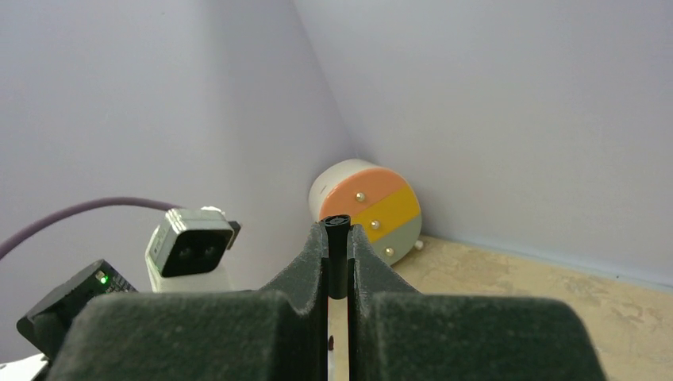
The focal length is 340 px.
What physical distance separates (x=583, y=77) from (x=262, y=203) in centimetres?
65.5

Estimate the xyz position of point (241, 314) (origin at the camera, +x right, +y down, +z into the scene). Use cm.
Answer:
(-1.0, 1.2, 3.3)

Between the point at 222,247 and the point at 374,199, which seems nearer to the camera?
the point at 222,247

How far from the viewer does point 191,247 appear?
222 millimetres

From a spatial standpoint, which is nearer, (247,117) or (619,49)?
(619,49)

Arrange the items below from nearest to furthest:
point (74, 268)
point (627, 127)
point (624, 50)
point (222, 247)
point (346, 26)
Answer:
point (222, 247) → point (624, 50) → point (627, 127) → point (74, 268) → point (346, 26)

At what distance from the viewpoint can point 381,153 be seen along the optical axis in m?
0.88

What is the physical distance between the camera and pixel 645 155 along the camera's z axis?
0.47 meters

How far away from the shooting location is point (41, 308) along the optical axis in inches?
8.99

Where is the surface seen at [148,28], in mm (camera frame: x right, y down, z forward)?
(-372, -319, 649)

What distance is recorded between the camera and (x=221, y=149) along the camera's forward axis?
0.75m

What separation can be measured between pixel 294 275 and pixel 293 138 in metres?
0.78

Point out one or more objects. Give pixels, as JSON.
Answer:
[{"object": "small black plastic pen cap", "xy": [337, 237]}]

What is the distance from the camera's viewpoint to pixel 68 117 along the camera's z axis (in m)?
0.59

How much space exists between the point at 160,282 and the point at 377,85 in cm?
65.7

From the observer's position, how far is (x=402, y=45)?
0.66m

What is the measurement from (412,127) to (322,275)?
0.71 m

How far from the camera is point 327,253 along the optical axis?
0.11m
